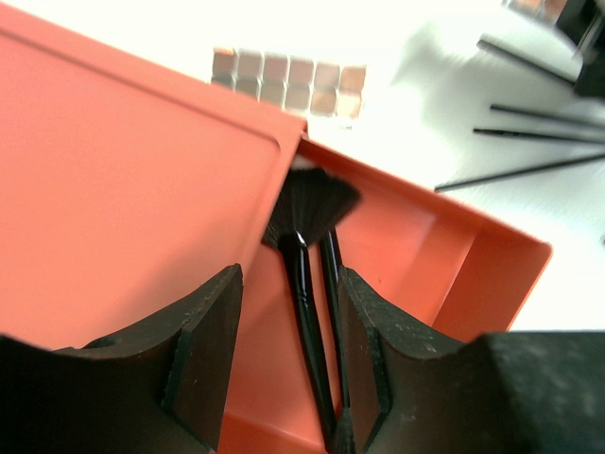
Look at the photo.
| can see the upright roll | NO. |
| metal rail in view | NO. |
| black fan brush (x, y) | [307, 202] |
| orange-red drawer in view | YES. |
